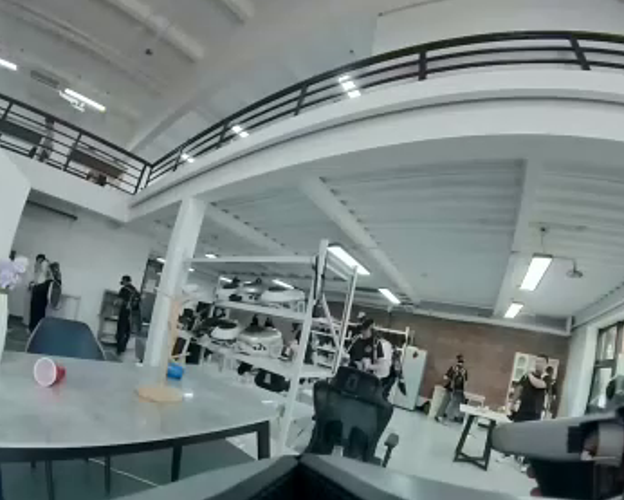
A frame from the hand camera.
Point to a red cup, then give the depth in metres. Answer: (x=44, y=374), 0.48 m
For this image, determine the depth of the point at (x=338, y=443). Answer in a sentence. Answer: The camera is 1.42 m from the point at (x=338, y=443).
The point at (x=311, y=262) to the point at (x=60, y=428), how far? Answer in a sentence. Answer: It's about 1.75 m.
